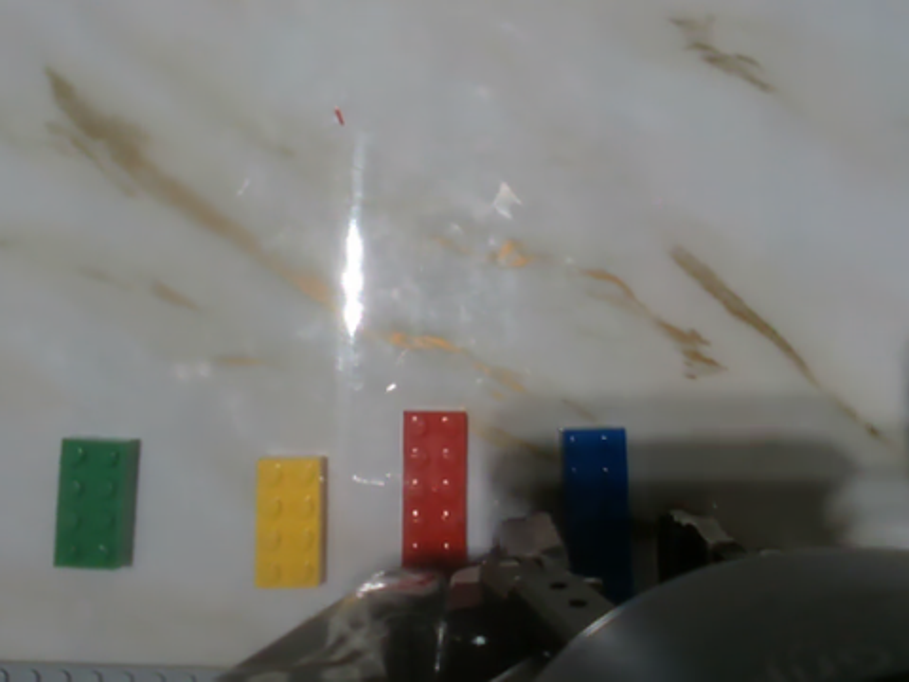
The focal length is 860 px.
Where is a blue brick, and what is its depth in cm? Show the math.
Pixel: (591, 446)
Edge pixels: (566, 516), (630, 513)
Size in the image = √((630 − 566)² + (516 − 513)²) = 64 px
True size ≈ 1.6 cm
Distance from the camera = focal length × true size ÷ size in the image = 860 × 1.6 ÷ 64 = 21.5 cm
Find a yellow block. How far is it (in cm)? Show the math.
Pixel: (288, 567)
Edge pixels: (290, 457), (290, 586)
Size in the image = 586 − 457 = 129 px
True size ≈ 3.2 cm
Distance from the camera = focal length × true size ÷ size in the image = 860 × 3.2 ÷ 129 = 21.3 cm
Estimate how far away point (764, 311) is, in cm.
22.6
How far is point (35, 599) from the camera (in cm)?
22.2
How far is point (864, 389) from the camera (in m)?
0.23
